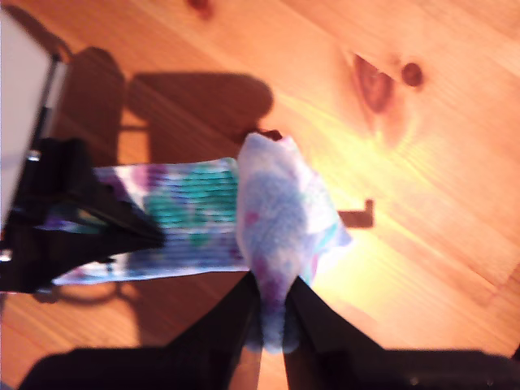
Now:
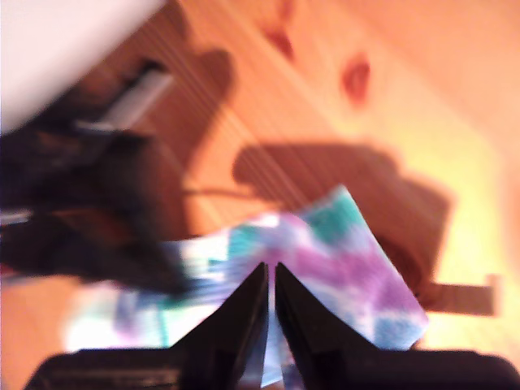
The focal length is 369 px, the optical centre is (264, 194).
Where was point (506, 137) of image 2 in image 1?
[328, 18]
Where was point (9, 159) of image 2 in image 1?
moved
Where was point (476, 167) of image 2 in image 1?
[312, 49]
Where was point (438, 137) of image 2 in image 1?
[278, 31]
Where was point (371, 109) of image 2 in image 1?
[218, 18]
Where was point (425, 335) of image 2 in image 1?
[306, 190]
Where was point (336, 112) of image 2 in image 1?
[189, 27]
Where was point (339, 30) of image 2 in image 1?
out of view
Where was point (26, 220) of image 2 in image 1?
out of view
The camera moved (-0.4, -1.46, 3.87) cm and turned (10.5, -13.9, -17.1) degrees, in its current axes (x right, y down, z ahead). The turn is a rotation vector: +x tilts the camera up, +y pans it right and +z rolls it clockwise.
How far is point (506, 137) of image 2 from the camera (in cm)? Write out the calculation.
Match in image 1: (328, 18)
Lens distortion: small
With the camera's turn undone = (328, 18) rotated by (-10.5, 13.9, 17.1) degrees = (460, 123)
Parallax in x = 460 − 506 = -46 px
Pixels from centre = 460 − 264 = 196 px
Depth = (focal length × move right − pixels from centre × move ahead) / parallax = (369 × (-0.4) − 196 × 3.87) / (-46) = (-147.6 − 758.52) / (-46) = -906.12 / (-46) = 19.7 cm
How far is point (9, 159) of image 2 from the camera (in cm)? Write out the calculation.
Match in image 1: it moved, so can't triangulate
Depth ≈ 12.8 cm
